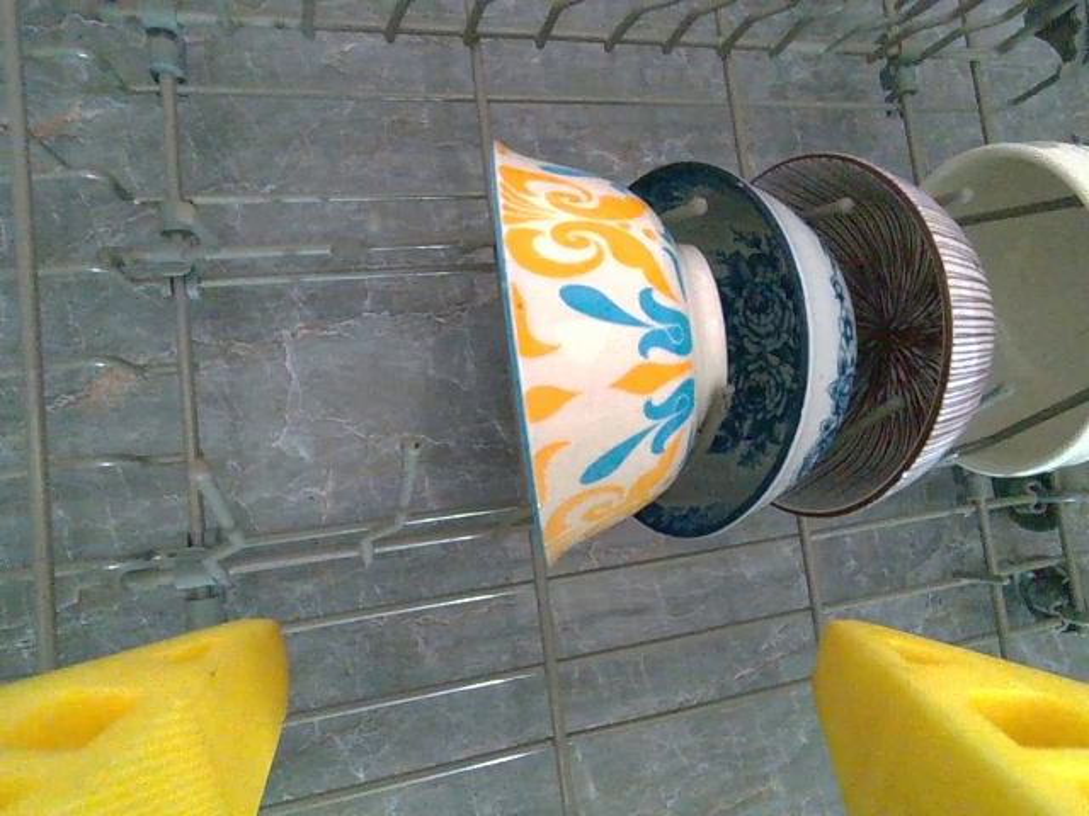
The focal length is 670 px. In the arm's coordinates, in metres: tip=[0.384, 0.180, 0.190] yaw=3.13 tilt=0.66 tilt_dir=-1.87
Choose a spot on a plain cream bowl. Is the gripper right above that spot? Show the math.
Plain cream bowl: at (1033, 255)
Spot straight below the gripper: (457, 565)
Error right in the picture ≈ 0.186 m
Error up in the picture ≈ 0.108 m
Picture right, in the arm's axes = (cos(yaw), sin(yaw)) = (cos(3.13), sin(3.13)) = (-1.000, 0.012)
Picture up, in the arm's axes = (-sin(yaw), cos(yaw)) = (-0.012, -1.000)
Move = error right × picture right + error up × picture up = 0.186 × (-1.000, 0.012) + 0.108 × (-0.012, -1.000) = (-0.187, -0.106) m
Target = tip + move = (0.384, 0.180) + (-0.187, -0.106) = (0.197, 0.074) m
Distance to move = √((-0.187)² + (-0.106)²) = 0.215 m
Lined up (within 0.02 m)? 0.215 ≥ 0.02, so no
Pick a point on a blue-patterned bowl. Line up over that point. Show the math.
Blue-patterned bowl: at (785, 296)
Spot straight below the gripper: (457, 565)
Error right in the picture ≈ 0.069 m
Error up in the picture ≈ 0.074 m
Picture right, in the arm's axes = (cos(yaw), sin(yaw)) = (cos(3.13), sin(3.13)) = (-1.000, 0.012)
Picture up, in the arm's axes = (-sin(yaw), cos(yaw)) = (-0.012, -1.000)
Move = error right × picture right + error up × picture up = 0.069 × (-1.000, 0.012) + 0.074 × (-0.012, -1.000) = (-0.070, -0.073) m
Target = tip + move = (0.384, 0.180) + (-0.070, -0.073) = (0.314, 0.107) m
Distance to move = √((-0.070)² + (-0.073)²) = 0.101 m
Lined up already (within 0.02 m)? 0.101 ≥ 0.02, so no
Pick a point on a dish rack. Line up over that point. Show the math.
Dish rack: at (176, 238)
Spot straight below the gripper: (457, 565)
Error right in the picture ≈ -0.104 m
Error up in the picture ≈ 0.115 m
Picture right, in the arm's axes = (cos(yaw), sin(yaw)) = (cos(3.13), sin(3.13)) = (-1.000, 0.012)
Picture up, in the arm's axes = (-sin(yaw), cos(yaw)) = (-0.012, -1.000)
Move = error right × picture right + error up × picture up = -0.104 × (-1.000, 0.012) + 0.115 × (-0.012, -1.000) = (0.103, -0.116) m
Target = tip + move = (0.384, 0.180) + (0.103, -0.116) = (0.487, 0.064) m
Distance to move = √(0.103² + (-0.116)²) = 0.155 m
Lined up already (within 0.02 m)? 0.155 ≥ 0.02, so no
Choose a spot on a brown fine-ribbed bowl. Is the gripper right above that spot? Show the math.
Brown fine-ribbed bowl: at (921, 296)
Spot straight below the gripper: (457, 565)
Error right in the picture ≈ 0.109 m
Error up in the picture ≈ 0.076 m
Picture right, in the arm's axes = (cos(yaw), sin(yaw)) = (cos(3.13), sin(3.13)) = (-1.000, 0.012)
Picture up, in the arm's axes = (-sin(yaw), cos(yaw)) = (-0.012, -1.000)
Move = error right × picture right + error up × picture up = 0.109 × (-1.000, 0.012) + 0.076 × (-0.012, -1.000) = (-0.110, -0.075) m
Target = tip + move = (0.384, 0.180) + (-0.110, -0.075) = (0.274, 0.105) m
Distance to move = √((-0.110)² + (-0.075)²) = 0.133 m
Lined up (within 0.02 m)? 0.133 ≥ 0.02, so no
